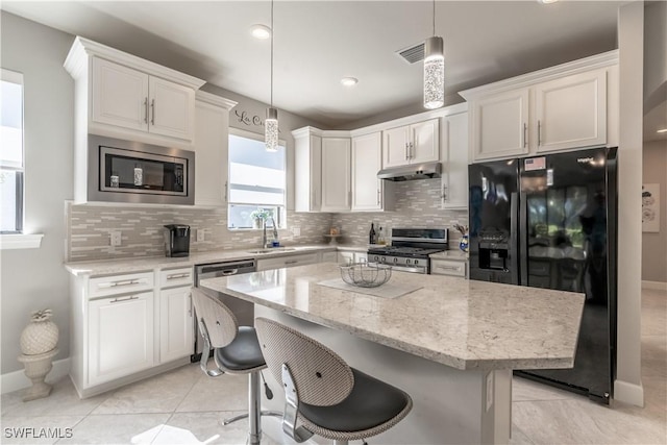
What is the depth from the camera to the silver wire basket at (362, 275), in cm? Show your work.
Edges: (340, 275), (391, 275)
Real span parallel to the image plane ≈ 26.2 cm
Span in pixels = 391 - 340 = 51 px
Focal length ≈ 320 px
Distance = focal length · real span / span in pixels = 320 · 26.2 / 51 = 164.4 cm
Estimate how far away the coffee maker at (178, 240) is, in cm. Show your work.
Edges: (176, 224), (176, 257)
Real span parallel to the image plane ≈ 31.6 cm
Span in pixels = 257 - 224 = 33 px
Distance = focal length · real span / span in pixels = 320 · 31.6 / 33 = 306.4 cm
